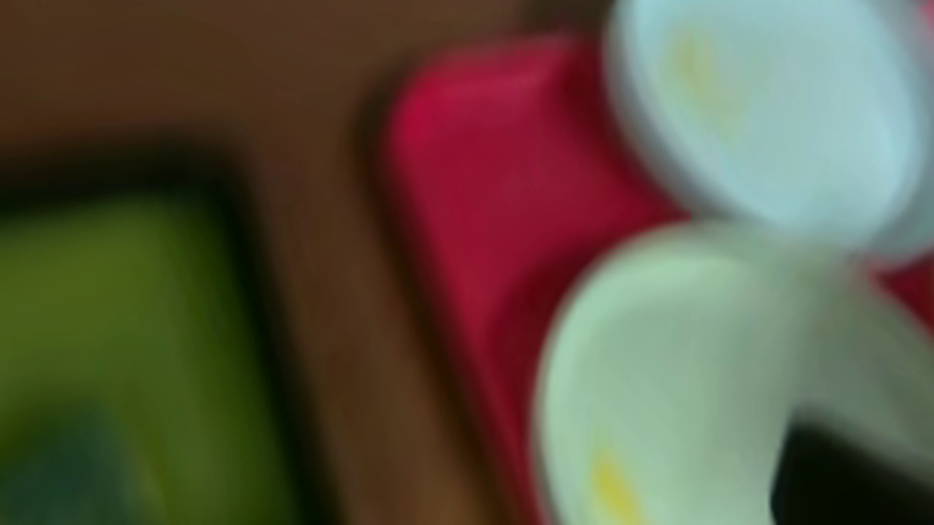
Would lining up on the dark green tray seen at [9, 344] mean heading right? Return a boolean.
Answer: false
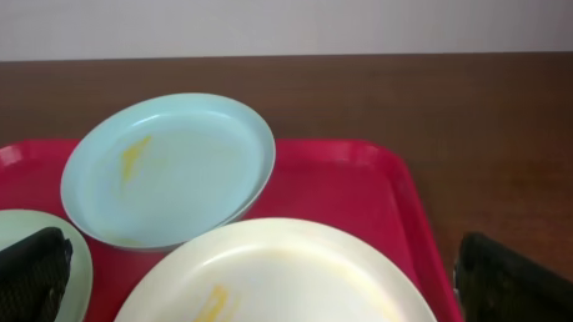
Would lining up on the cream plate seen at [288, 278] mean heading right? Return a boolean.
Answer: true
